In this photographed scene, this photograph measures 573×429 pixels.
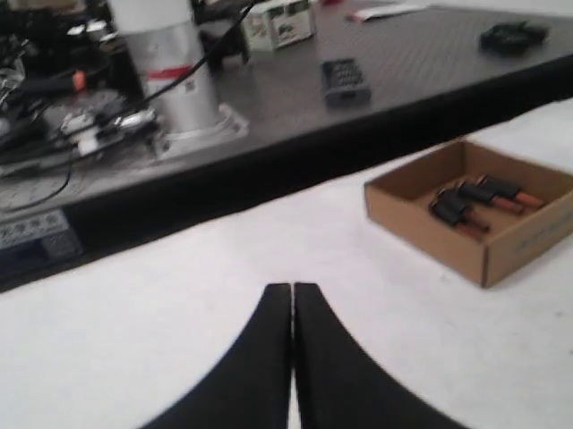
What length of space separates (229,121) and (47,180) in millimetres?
251

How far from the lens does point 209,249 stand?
48.7cm

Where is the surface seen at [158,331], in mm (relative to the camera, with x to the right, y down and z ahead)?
(-114, 121, 394)

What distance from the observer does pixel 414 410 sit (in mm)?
63

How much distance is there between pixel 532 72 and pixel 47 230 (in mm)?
722

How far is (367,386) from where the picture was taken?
0.070 metres

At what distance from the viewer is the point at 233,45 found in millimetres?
933

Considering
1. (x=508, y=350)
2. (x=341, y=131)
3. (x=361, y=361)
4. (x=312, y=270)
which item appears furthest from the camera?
(x=341, y=131)

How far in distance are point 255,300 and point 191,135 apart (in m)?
0.286

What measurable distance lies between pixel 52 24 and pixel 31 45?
7.5 cm

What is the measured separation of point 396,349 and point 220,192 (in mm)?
325

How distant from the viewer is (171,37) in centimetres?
56.0

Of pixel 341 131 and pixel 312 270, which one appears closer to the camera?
pixel 312 270

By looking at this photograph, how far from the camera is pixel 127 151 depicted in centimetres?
61.5

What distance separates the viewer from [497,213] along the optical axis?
45.9 centimetres

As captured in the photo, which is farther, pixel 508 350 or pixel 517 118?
pixel 517 118

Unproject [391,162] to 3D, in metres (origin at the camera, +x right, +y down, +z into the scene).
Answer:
(0.142, -0.045, 0.600)

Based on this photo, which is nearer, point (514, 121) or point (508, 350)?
point (508, 350)

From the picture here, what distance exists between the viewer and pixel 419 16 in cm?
115.9

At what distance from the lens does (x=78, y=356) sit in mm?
384

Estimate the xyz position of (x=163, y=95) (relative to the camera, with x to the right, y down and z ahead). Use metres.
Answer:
(-0.163, -0.133, 0.585)

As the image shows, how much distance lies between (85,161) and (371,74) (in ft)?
1.590

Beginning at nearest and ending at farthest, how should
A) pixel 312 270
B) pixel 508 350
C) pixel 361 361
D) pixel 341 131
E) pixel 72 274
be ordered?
1. pixel 361 361
2. pixel 508 350
3. pixel 312 270
4. pixel 72 274
5. pixel 341 131
